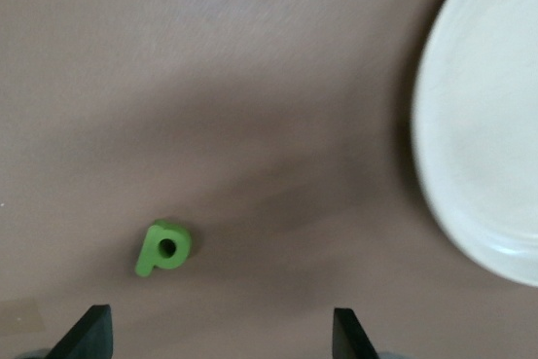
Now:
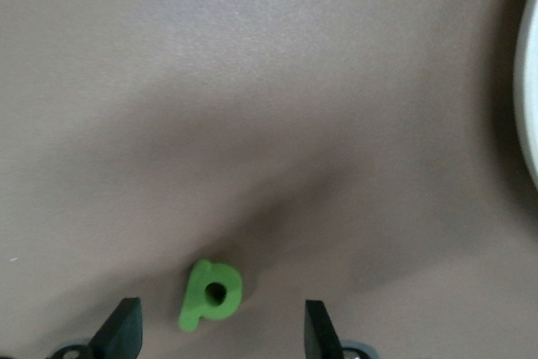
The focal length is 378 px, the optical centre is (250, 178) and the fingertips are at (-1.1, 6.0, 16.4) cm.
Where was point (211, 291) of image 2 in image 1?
[163, 245]
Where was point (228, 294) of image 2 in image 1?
[177, 249]
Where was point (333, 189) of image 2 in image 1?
[273, 174]
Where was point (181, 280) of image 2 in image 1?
[140, 233]
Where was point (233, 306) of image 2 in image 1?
[181, 260]
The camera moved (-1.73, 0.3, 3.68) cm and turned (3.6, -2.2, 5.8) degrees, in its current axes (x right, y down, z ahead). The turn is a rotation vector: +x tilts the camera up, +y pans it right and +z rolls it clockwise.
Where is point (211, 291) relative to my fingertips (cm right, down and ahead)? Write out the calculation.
Match in image 1: (163, 245)
Lens distortion: small
Corrected for the turn = (163, 245) rotated by (-3.6, 2.2, -5.8) degrees = (185, 277)
Disparity in x = 185 - 211 = -26 px
Pixels from centre = 185 - 250 = -65 px
Depth = (focal length × move right - pixels from centre × move ahead) / disparity = (378 × (-1.73) - (-65) × 3.68) / (-26) = (-653.94 - (-239.2)) / (-26) = -414.74 / (-26) = 16.0 cm
Right of the camera = (x - centre x) × depth / focal length = (211 - 250) × 16.0 / 378 = -1.7 cm
Down from the camera = (y - centre y) × depth / focal length = (291 - 178) × 16.0 / 378 = 4.8 cm
Offset = (right, down, depth) - fingertips = (-1.7, 4.8, 16.0) - (-1.1, 6.0, 16.4) = (-0.6, -1.2, -0.4) cm
Would the fingertips close on that exact spot? maybe
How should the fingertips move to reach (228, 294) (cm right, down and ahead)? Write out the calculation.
Match in image 1: (177, 249)
Lens distortion: small
Corrected for the turn = (177, 249) rotated by (-3.6, 2.2, -5.8) degrees = (200, 280)
Disparity in x = 200 - 228 = -28 px
Pixels from centre = 200 - 250 = -50 px
Depth = (focal length × move right - pixels from centre × move ahead) / disparity = (378 × (-1.73) - (-50) × 3.68) / (-28) = (-653.94 - (-184)) / (-28) = -469.94 / (-28) = 16.8 cm
Right of the camera = (x - centre x) × depth / focal length = (228 - 250) × 16.8 / 378 = -1.0 cm
Down from the camera = (y - centre y) × depth / focal length = (294 - 178) × 16.8 / 378 = 5.2 cm
Offset = (right, down, depth) - fingertips = (-1.0, 5.2, 16.8) - (-1.1, 6.0, 16.4) = (0.1, -0.8, 0.4) cm
Would the fingertips close on that exact spot? maybe
